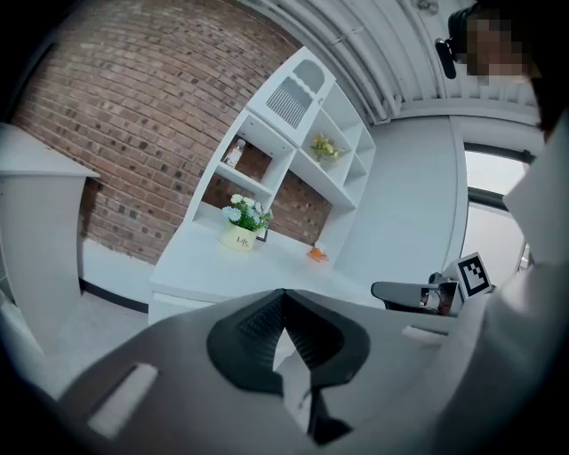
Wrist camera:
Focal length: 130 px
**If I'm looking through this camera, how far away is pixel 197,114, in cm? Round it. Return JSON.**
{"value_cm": 55}

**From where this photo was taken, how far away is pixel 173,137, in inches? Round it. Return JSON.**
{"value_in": 20}

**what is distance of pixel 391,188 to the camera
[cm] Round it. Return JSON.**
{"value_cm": 109}

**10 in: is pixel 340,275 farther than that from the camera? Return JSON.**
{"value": true}

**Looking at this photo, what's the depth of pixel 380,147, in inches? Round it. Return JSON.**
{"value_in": 51}

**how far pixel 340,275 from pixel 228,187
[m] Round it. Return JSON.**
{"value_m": 0.90}

